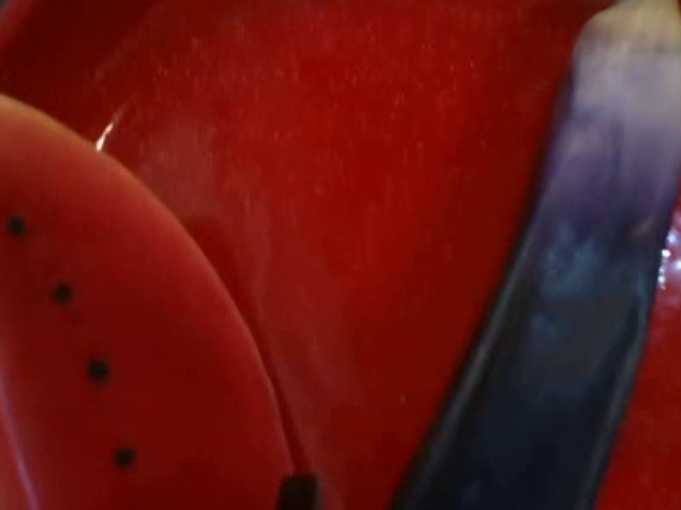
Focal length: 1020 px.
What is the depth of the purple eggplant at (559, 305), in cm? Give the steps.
Actual size ~ 3.1 cm
Edge pixels: (503, 283), (645, 341)
Size in pixels = sqrt((645 - 503)**2 + (341 - 283)**2) = 153 px
Distance = focal length * actual size / size in pixels = 1020 * 3.1 / 153 = 20.7 cm
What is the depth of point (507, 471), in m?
0.207
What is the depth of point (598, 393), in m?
0.208
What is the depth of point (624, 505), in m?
0.237
